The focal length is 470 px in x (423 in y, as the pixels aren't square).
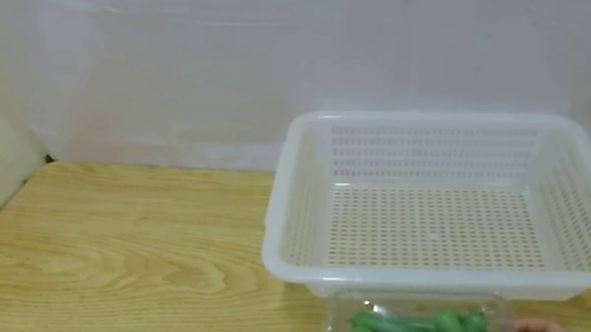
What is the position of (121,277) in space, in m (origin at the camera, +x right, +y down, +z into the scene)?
(-0.195, 0.141, 0.554)

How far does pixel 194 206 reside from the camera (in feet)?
2.064

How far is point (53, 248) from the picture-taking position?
1.968 feet

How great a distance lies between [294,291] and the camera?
509 mm

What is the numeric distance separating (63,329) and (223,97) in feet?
1.059

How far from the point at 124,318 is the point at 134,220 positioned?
155mm

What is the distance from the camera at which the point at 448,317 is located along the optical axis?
388 mm

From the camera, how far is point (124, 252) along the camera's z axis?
58.2 centimetres

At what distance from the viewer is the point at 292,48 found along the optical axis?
520 millimetres

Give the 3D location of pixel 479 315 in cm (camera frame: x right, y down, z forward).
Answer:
(16.9, 15.2, 40.0)

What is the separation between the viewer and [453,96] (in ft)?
1.730

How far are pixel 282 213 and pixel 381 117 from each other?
188 mm

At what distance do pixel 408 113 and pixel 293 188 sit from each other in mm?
170

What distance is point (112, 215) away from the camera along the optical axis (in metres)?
0.634

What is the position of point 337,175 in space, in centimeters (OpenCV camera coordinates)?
(5.6, 1.4, 61.7)

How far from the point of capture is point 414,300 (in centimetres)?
40.1
